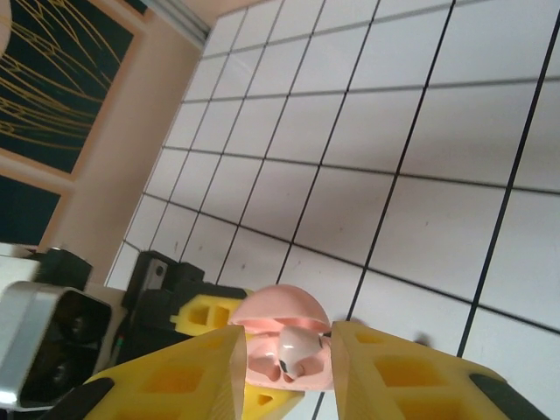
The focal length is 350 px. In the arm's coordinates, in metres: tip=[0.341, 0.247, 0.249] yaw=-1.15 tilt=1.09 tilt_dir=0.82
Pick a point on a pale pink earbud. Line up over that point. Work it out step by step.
Pale pink earbud: at (300, 343)
Where the gripper would land: (474, 373)
Offset right in the picture ~ -0.017 m
Offset up in the picture ~ 0.003 m
Picture right, in the arm's axes = (cos(yaw), sin(yaw)) = (cos(-1.15), sin(-1.15)) = (0.408, -0.913)
Picture up, in the arm's axes = (-sin(yaw), cos(yaw)) = (0.913, 0.408)
Move = offset right * picture right + offset up * picture up = -0.017 * (0.408, -0.913) + 0.003 * (0.913, 0.408) = (-0.004, 0.017) m
Target = tip + move = (0.341, 0.247) + (-0.004, 0.017) = (0.337, 0.264) m
Length of the move = sqrt((-0.004)**2 + 0.017**2) = 0.017 m
Lined up before moving (within 0.02 m)? 0.017 < 0.02, so yes
